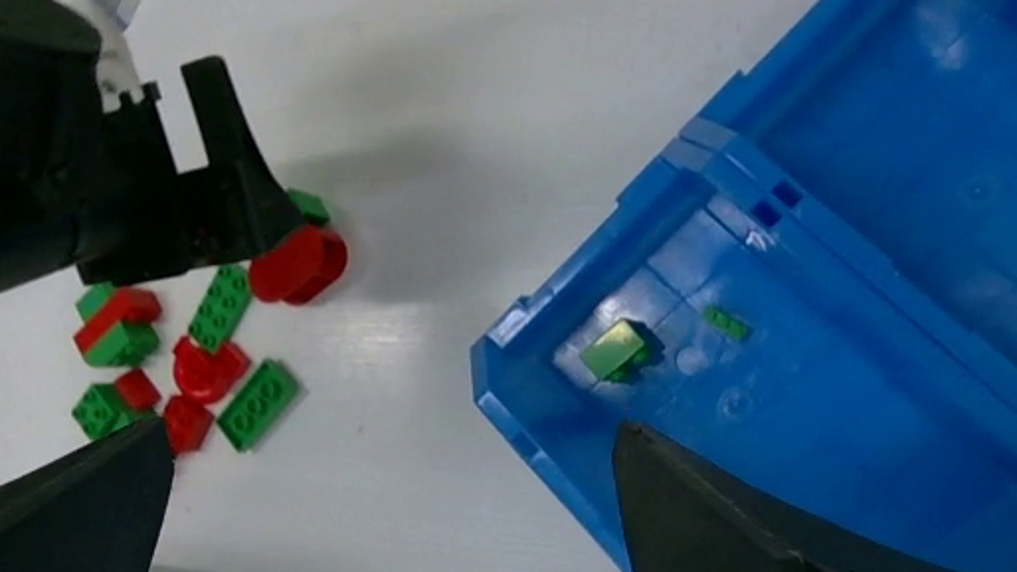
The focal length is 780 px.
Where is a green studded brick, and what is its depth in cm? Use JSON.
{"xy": [127, 345], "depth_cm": 57.0}
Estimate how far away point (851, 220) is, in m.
0.393
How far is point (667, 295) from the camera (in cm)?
42.8
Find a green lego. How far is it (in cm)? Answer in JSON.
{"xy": [272, 388], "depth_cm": 53.7}
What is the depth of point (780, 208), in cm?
30.8
